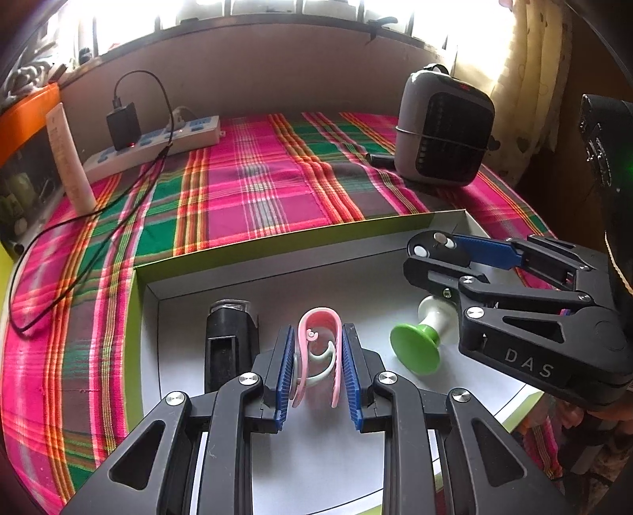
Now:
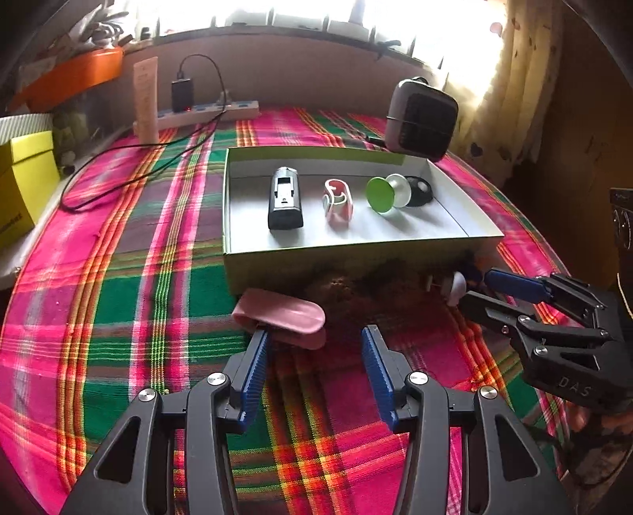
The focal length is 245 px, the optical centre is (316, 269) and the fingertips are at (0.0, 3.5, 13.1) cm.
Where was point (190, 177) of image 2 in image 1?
[114, 293]
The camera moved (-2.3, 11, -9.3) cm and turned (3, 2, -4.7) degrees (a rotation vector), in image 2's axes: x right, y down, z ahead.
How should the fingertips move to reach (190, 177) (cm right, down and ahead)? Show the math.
Same point in image 1: (114, 293)
Lens distortion: too large to triangulate
Depth ≈ 22.2 cm
Right of the camera ≈ -13.4 cm
Down from the camera ≈ -9.7 cm
Offset = (right, down, depth) - fingertips = (-13.4, -9.7, 22.2) - (0.0, 3.5, 13.1) = (-13.4, -13.2, 9.1) cm
Between the fingers? no
